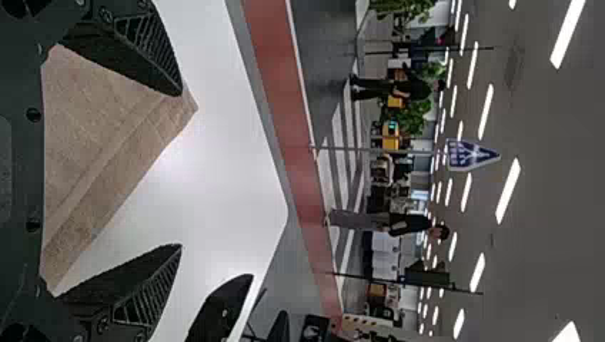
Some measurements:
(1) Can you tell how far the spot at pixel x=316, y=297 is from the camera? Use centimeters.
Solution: Around 500.5 centimeters
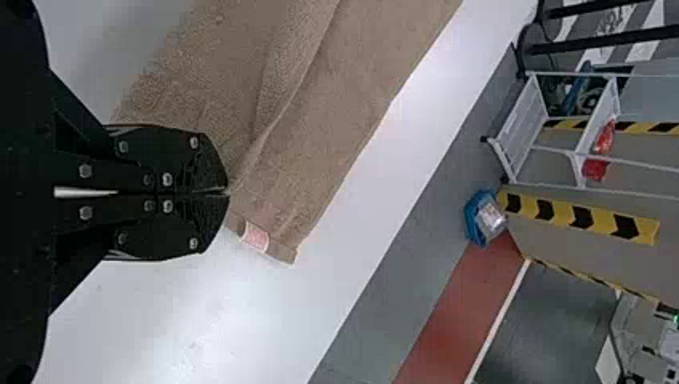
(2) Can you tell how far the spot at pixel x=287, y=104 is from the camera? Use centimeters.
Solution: Around 29.1 centimeters
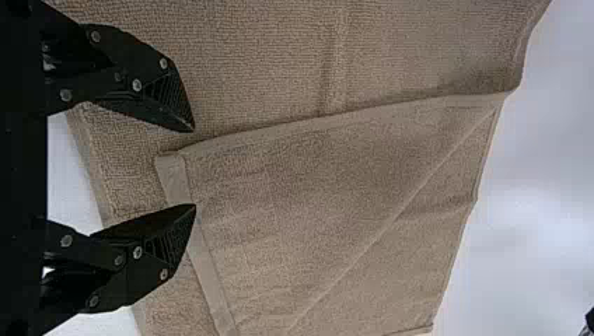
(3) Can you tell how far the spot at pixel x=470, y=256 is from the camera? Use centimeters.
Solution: Around 36.7 centimeters
